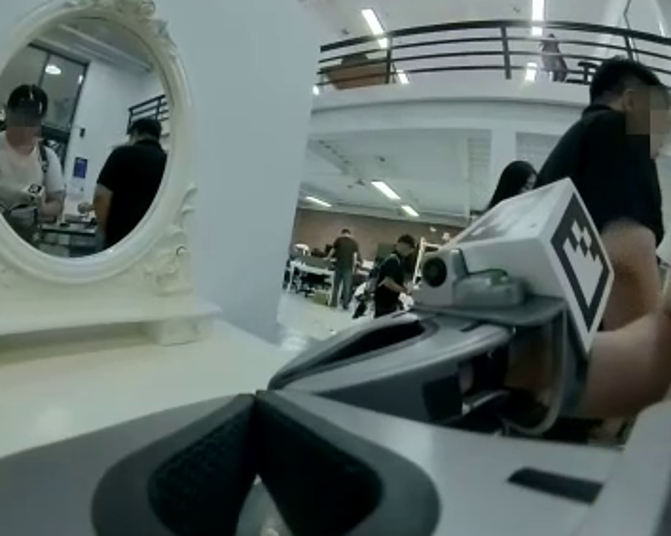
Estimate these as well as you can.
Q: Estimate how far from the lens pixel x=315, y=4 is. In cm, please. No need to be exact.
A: Approx. 391 centimetres
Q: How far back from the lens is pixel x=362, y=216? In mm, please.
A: Approx. 5954 millimetres
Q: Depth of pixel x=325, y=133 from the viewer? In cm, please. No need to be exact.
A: Approx. 310 centimetres
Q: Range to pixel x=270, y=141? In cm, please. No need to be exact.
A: Approx. 100 centimetres
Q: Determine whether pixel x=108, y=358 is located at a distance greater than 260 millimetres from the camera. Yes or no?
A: Yes
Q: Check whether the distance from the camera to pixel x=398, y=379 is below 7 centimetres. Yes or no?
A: No
